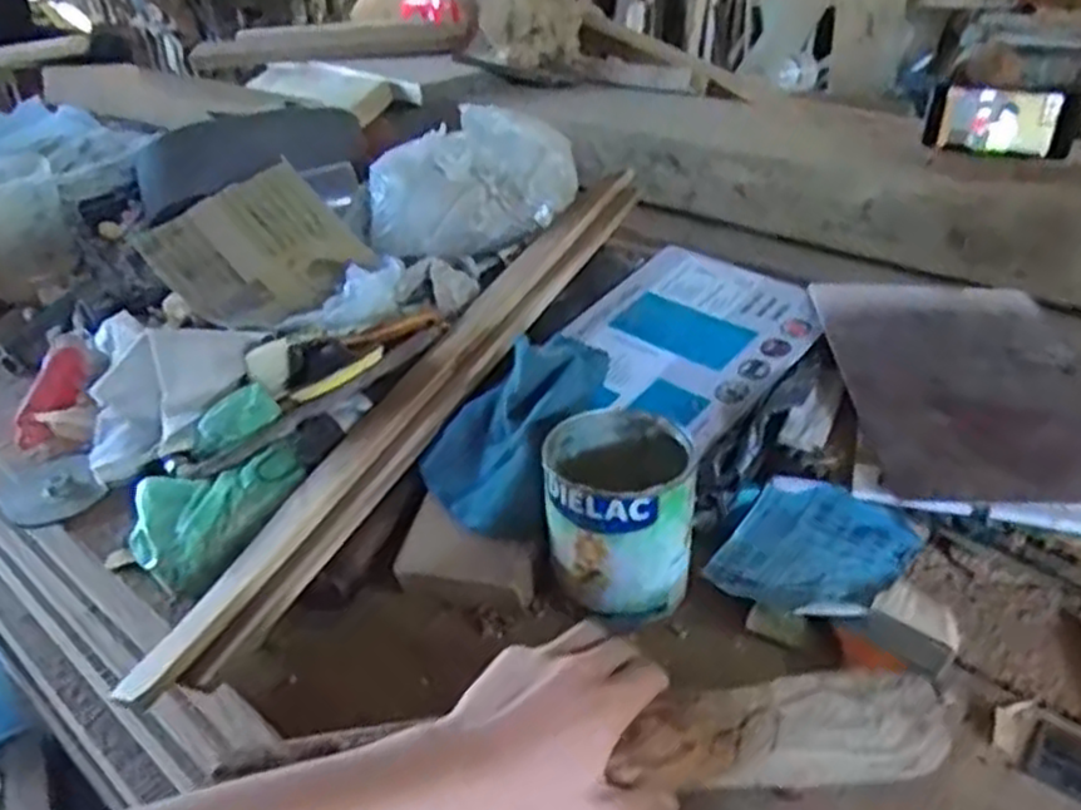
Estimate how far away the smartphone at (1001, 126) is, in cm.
99.8
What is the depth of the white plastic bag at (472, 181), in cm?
98.1
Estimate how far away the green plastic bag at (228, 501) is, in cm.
66.7
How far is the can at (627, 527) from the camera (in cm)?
58.0
